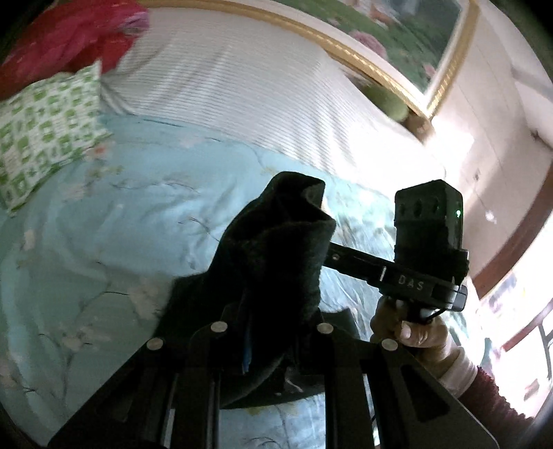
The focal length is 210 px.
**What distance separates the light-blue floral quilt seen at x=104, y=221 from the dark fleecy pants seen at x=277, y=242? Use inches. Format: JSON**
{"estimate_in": 14.0}

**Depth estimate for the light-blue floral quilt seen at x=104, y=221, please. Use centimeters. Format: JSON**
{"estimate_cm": 28.3}

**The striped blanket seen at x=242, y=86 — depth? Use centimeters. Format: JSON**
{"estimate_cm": 48.9}

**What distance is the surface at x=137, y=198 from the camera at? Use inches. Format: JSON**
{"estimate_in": 13.8}

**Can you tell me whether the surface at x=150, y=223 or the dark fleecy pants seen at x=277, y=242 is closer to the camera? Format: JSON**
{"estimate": "dark fleecy pants seen at x=277, y=242"}

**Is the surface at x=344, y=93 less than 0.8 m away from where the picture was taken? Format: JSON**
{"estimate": true}

